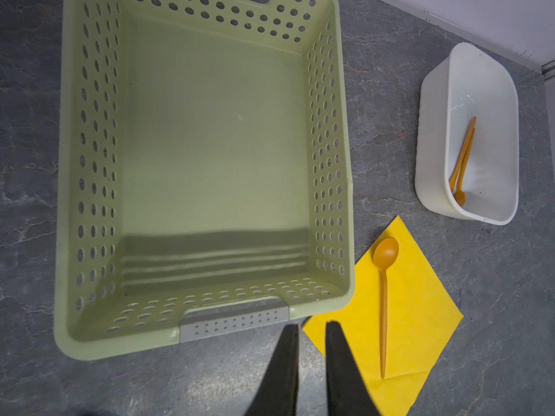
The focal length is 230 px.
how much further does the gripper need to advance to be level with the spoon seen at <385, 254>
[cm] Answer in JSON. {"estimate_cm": 19.6}
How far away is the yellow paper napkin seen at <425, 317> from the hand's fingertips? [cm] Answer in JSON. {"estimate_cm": 33.3}
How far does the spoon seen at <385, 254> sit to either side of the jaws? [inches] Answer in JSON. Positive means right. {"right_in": 4.3}
